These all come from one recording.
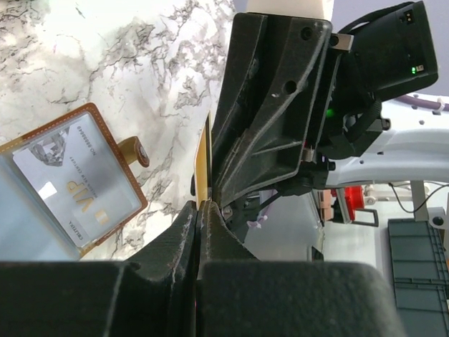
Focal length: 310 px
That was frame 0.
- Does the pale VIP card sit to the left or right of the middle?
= left
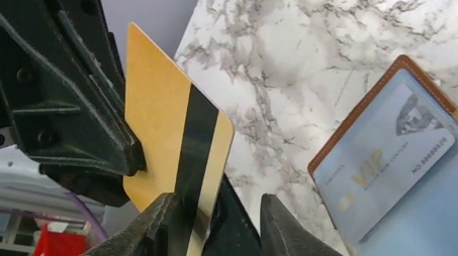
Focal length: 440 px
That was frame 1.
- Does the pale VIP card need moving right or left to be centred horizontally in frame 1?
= left
